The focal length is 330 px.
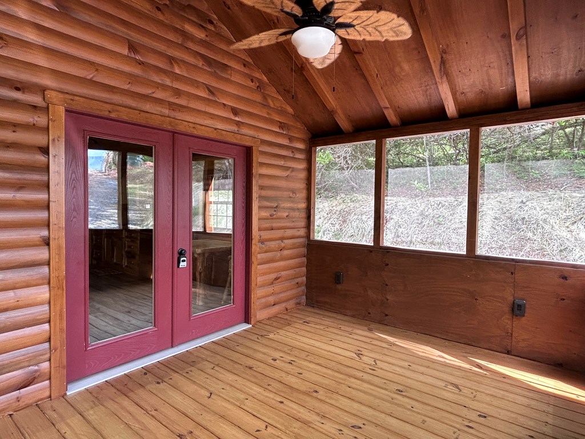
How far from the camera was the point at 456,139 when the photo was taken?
3746 mm

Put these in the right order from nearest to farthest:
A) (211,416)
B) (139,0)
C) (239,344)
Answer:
(211,416), (139,0), (239,344)

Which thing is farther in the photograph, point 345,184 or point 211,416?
point 345,184

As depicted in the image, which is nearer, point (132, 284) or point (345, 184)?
point (132, 284)

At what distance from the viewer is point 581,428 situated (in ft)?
7.29

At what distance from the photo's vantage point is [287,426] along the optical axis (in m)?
2.20

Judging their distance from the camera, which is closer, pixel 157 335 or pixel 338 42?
pixel 338 42

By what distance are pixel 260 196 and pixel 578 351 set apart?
141 inches

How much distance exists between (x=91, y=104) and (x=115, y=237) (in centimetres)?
110

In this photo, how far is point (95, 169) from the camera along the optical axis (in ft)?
8.90

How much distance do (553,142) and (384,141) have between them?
5.63ft

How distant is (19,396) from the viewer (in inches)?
89.1

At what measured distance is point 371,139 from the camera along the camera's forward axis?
14.2 feet

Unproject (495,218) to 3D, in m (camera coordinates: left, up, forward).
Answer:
(-2.15, 0.02, 3.49)

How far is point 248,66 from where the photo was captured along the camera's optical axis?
152 inches

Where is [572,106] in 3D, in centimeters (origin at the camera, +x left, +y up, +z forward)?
(-261, 105, 307)

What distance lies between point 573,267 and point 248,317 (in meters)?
3.40

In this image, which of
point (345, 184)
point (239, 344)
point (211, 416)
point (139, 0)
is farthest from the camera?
point (345, 184)

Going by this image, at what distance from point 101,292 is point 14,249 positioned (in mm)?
761

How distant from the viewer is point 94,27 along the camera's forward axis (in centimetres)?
255

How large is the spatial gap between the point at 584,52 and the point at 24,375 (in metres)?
4.91

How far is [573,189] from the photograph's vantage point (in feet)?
10.1

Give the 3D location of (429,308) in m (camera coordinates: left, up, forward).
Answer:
(-1.62, -1.05, 3.87)
